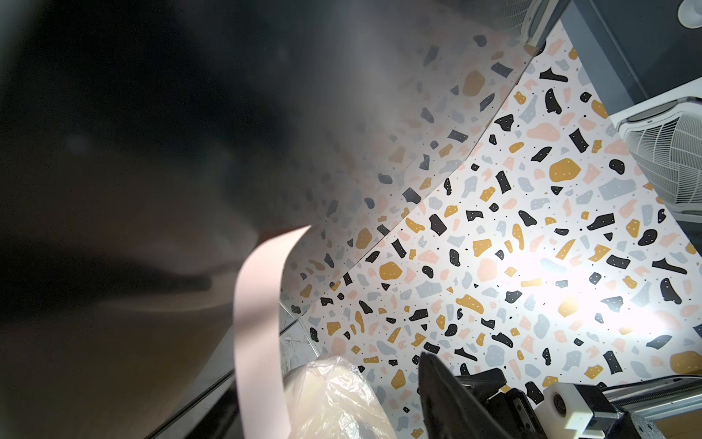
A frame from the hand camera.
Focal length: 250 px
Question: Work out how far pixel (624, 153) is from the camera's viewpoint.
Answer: 56.3 cm

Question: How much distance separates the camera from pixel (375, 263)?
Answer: 73.9 cm

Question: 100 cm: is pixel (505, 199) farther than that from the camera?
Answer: no

